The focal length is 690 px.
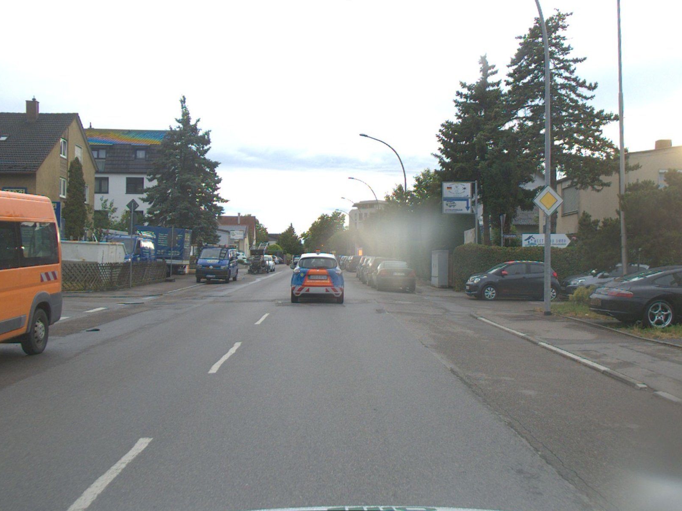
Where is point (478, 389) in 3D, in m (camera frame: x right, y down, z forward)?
(1.63, 1.51, 8.14)

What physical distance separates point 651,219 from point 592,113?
1479cm

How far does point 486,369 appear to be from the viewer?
376 inches

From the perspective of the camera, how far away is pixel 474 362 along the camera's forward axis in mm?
10196

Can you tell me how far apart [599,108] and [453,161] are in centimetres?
928

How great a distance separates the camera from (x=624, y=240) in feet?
60.2

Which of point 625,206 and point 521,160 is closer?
point 625,206

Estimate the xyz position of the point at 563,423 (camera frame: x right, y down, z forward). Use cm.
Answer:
(210, 151, 649)

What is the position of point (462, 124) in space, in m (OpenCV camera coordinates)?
(6.85, -7.03, 38.76)

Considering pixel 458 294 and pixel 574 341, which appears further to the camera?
pixel 458 294

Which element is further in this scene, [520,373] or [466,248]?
[466,248]

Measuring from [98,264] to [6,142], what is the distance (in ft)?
70.1

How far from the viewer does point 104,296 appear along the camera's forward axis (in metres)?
26.0

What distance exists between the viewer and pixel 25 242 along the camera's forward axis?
35.2 feet

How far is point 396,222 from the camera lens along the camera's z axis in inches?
1997

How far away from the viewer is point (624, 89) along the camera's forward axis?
1827 cm

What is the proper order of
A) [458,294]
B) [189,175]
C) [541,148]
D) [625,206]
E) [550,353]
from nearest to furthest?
[550,353] < [625,206] < [458,294] < [541,148] < [189,175]

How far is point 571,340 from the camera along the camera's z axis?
12.8 meters

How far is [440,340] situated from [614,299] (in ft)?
14.3

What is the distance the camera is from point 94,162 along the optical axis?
54.2m

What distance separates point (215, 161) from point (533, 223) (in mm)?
27905

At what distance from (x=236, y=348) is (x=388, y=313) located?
25.6 ft

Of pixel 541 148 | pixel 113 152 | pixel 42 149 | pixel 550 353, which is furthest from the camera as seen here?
pixel 113 152
